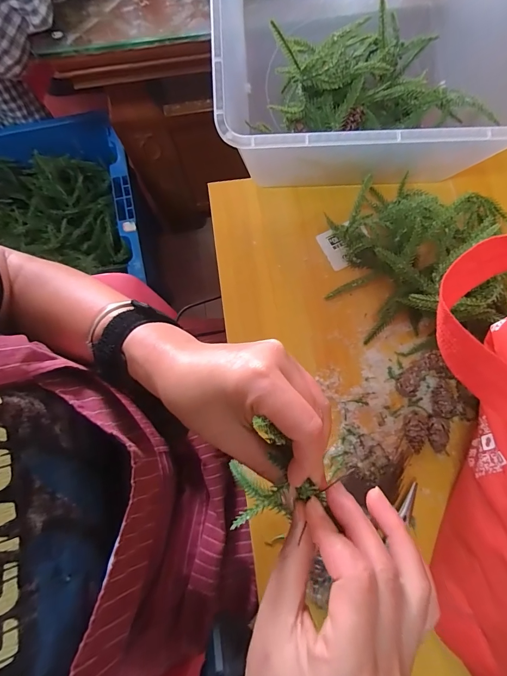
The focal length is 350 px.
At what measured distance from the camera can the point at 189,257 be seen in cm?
109.3

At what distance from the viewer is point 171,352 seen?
0.719 feet

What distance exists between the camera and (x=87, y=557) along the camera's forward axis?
0.213 metres

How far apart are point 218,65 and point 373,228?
0.675 feet

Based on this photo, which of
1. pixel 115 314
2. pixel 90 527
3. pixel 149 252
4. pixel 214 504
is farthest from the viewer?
pixel 149 252

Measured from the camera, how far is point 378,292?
1.269ft

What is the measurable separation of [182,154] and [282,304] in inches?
17.42

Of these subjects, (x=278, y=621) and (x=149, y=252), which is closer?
(x=278, y=621)

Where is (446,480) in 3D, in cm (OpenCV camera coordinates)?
(19.8, 14.1, 34.9)

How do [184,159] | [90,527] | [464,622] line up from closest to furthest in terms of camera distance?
[90,527] < [464,622] < [184,159]

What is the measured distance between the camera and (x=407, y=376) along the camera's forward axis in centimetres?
34.7

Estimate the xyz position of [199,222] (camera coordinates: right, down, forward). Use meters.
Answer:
(-0.141, -0.320, 0.922)

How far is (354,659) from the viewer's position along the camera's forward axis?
0.477ft

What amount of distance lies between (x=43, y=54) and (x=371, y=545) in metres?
0.610

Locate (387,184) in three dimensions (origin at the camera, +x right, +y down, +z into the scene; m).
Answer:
(0.166, -0.193, 0.403)

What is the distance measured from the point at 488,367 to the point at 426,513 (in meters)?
0.242

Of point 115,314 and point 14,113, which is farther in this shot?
point 14,113

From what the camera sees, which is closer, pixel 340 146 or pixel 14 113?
pixel 340 146

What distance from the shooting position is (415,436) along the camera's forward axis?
0.339 m

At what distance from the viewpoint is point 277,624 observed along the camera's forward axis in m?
0.177

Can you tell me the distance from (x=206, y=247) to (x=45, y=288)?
838mm

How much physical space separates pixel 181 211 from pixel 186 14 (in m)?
0.453

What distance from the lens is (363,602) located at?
152 mm
